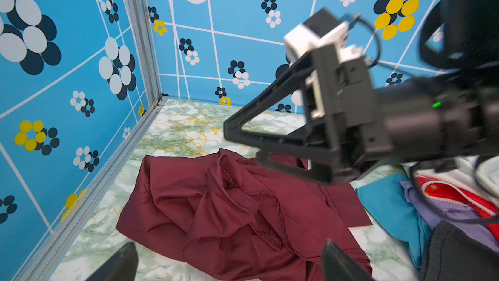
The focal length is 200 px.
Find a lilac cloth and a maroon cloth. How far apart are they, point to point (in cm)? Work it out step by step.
Lilac cloth: at (457, 211), depth ≈ 35.0 cm
Maroon cloth: at (220, 213), depth ≈ 29.5 cm
Gap across the image ≈ 41.3 cm
Depth gap = 35.0 − 29.5 = 5.5 cm
Distance = √(gap across the image² + depth gap²) = √(41.3² + 5.5²) = 41.7 cm
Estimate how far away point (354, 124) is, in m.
0.126
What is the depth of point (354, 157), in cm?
13.4
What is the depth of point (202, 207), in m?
0.311
